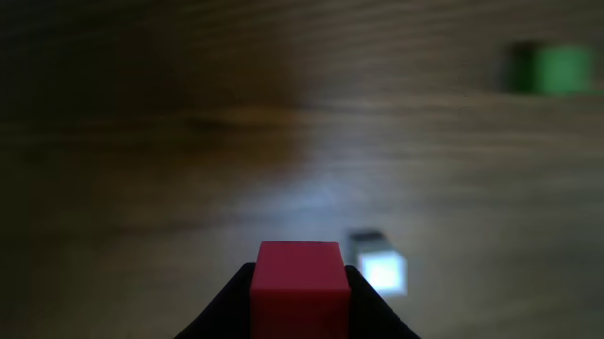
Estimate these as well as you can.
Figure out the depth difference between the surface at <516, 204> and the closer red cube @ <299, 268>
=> about 13.4 centimeters
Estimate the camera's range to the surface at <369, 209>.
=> about 21.5 centimeters
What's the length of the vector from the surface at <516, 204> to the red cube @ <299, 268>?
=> about 20.9 centimeters
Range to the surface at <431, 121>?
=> about 20.8 centimeters
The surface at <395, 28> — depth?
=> about 19.9 centimeters
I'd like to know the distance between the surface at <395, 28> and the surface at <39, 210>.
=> about 26.6 centimeters
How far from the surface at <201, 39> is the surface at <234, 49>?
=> about 2.1 centimeters
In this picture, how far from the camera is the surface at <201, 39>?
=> about 19.2 centimeters
